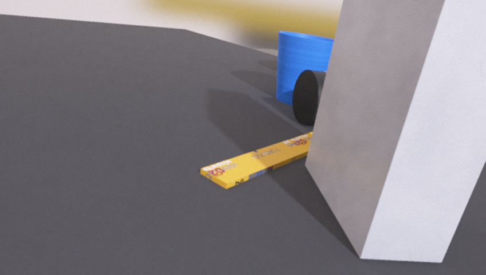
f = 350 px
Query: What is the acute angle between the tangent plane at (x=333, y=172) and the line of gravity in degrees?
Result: 0
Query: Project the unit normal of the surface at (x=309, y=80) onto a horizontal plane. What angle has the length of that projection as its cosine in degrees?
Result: 0
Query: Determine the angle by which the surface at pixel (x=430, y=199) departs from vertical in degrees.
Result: 0
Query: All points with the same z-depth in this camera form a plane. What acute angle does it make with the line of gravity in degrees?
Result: 21
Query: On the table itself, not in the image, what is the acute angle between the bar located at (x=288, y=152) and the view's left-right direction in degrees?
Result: 48
